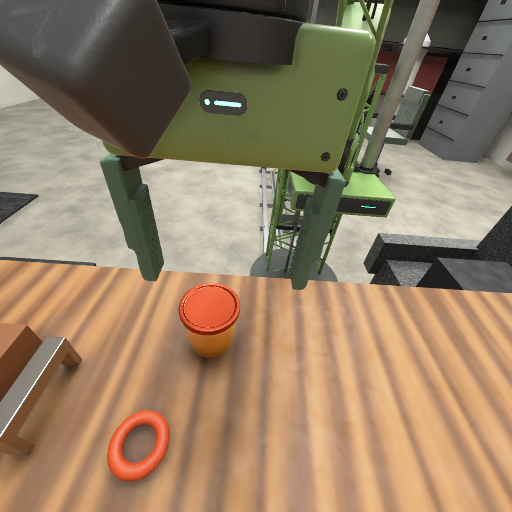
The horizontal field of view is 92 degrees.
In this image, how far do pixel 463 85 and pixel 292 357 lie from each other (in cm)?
539.9

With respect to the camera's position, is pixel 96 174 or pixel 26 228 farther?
pixel 96 174

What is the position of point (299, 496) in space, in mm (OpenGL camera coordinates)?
(48, -264, -272)

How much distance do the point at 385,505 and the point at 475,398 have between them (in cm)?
21.7

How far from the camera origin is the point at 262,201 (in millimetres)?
2474

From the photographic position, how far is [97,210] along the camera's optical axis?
2140mm

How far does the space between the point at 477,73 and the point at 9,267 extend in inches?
216.32

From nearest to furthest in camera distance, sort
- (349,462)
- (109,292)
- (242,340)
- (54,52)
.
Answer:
(54,52), (349,462), (242,340), (109,292)

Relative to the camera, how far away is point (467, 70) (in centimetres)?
365.5

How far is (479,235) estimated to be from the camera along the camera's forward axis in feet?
7.800

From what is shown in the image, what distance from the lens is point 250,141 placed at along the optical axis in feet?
0.361

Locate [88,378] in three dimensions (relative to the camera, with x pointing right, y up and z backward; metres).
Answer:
(-0.233, -0.170, -0.344)

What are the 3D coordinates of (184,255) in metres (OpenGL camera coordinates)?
(-0.521, 0.004, -1.804)

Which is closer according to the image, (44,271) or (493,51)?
(44,271)

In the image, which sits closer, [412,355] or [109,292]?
[412,355]

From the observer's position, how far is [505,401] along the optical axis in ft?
1.211

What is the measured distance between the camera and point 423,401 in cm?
35.9

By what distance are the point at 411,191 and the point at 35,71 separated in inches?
143.16

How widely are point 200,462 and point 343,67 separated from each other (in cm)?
37.8

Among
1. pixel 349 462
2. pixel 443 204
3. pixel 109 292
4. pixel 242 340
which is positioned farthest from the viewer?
pixel 443 204

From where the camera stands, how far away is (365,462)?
11.80 inches

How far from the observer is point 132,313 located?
427 mm

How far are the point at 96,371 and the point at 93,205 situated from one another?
2289mm
